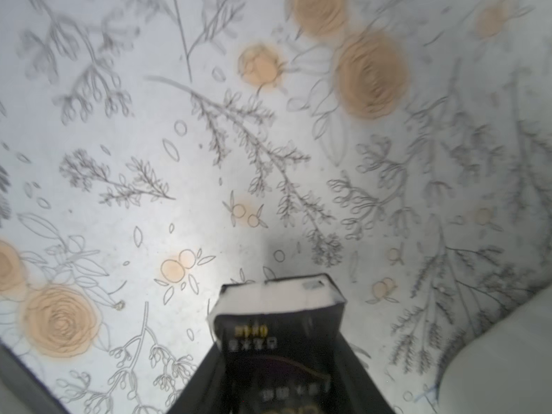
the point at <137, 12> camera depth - 11.0cm
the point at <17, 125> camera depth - 11.4cm
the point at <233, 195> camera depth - 12.3cm
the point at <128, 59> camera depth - 11.3cm
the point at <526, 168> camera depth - 12.7cm
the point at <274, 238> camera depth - 12.7cm
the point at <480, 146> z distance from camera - 12.5cm
